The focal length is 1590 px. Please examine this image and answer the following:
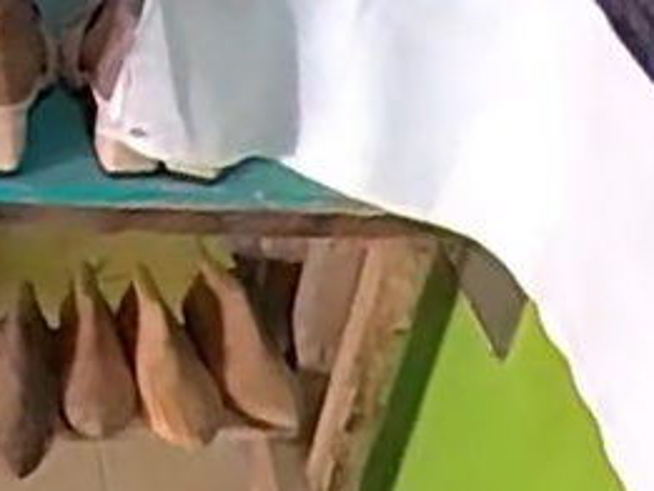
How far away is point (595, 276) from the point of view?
4.083 feet

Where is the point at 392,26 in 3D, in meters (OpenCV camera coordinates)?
(0.048, -0.169, 1.248)

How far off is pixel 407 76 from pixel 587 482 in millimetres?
362

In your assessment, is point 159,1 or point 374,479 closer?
point 159,1

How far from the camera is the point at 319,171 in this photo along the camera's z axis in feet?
4.203

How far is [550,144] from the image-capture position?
125.6cm

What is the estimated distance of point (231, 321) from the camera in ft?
5.418

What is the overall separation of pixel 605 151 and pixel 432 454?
13.72 inches

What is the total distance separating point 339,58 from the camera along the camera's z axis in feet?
4.104

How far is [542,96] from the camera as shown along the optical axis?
4.101 ft

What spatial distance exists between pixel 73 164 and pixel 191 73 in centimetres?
11.5

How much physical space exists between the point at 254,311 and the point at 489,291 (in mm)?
398

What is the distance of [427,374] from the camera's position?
4.612ft

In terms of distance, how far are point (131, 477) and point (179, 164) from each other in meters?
0.681

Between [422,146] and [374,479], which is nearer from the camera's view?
[422,146]

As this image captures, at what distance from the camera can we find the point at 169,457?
1837 mm

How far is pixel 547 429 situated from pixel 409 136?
270 millimetres

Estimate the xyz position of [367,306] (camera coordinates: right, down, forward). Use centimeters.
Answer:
(3.3, 5.3, 139.7)

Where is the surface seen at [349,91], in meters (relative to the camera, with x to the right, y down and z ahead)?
(0.016, -0.120, 1.260)

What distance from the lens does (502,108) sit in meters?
1.265
